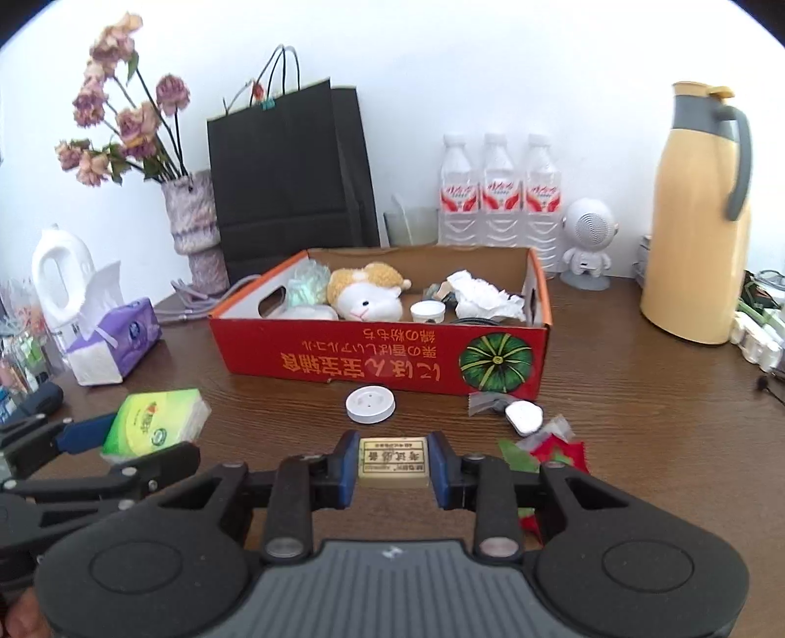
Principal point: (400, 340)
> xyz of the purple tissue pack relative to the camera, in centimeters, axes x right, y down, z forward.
-38.0, 0.8, 36.2
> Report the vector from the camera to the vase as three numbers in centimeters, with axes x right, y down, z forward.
-36.1, -27.4, 52.6
